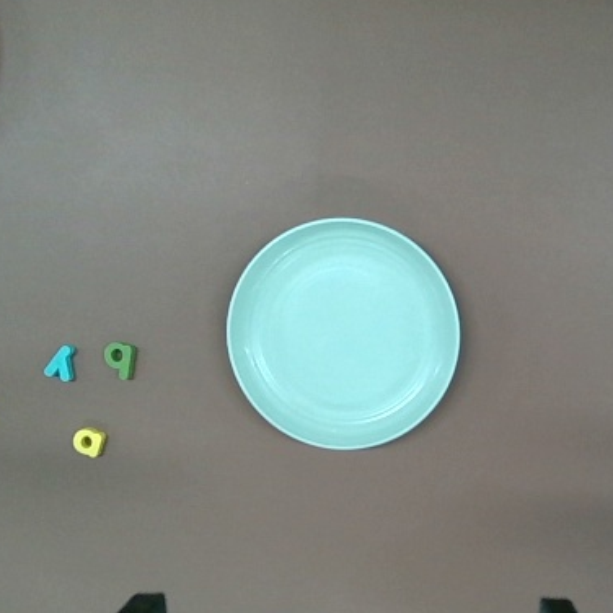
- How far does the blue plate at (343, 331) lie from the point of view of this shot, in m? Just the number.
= 0.557
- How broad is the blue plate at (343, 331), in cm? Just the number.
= 19.8
